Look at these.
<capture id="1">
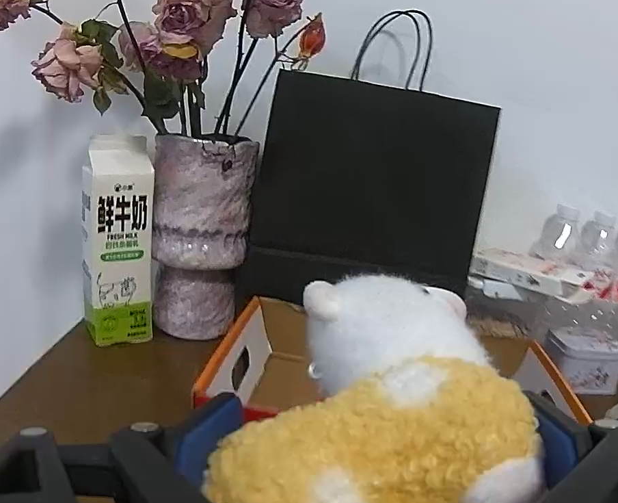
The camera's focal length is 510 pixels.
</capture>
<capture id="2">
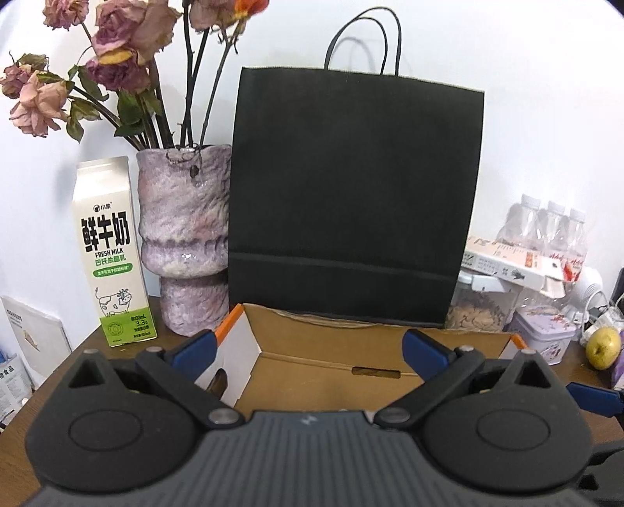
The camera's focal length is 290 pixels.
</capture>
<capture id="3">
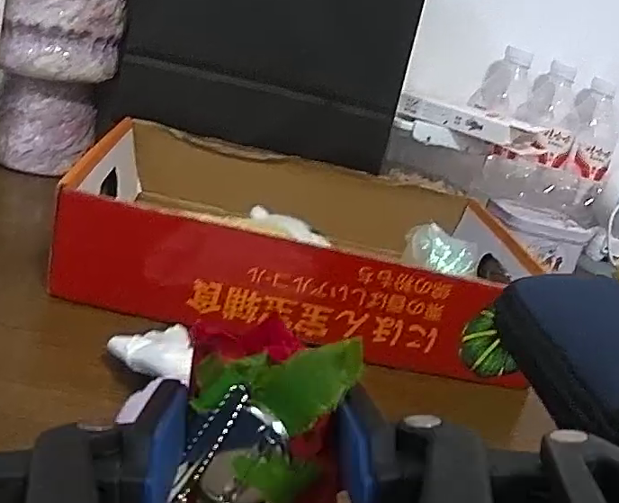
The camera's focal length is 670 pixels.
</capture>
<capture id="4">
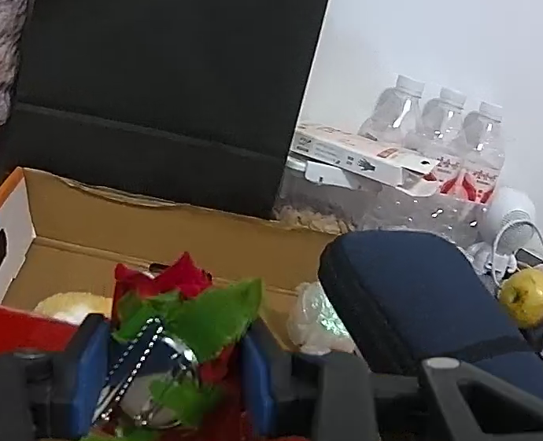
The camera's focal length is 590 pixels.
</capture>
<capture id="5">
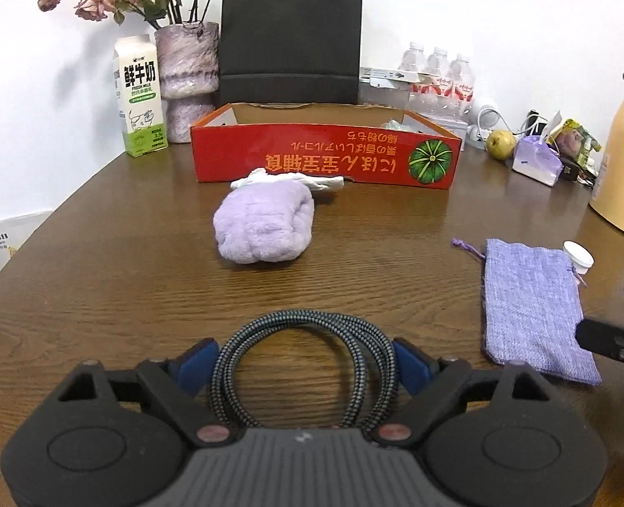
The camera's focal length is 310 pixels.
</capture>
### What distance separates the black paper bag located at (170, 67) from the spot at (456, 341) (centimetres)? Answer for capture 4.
38.5 cm

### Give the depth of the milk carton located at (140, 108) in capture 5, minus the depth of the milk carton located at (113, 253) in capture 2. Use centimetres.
16.6 cm

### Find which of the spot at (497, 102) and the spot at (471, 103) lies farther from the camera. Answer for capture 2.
the spot at (497, 102)

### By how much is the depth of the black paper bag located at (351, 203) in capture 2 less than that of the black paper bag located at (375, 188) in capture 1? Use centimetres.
27.4 cm

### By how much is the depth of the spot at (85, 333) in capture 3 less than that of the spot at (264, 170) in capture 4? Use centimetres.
18.1 cm

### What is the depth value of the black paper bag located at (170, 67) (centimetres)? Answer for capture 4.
49.2 cm

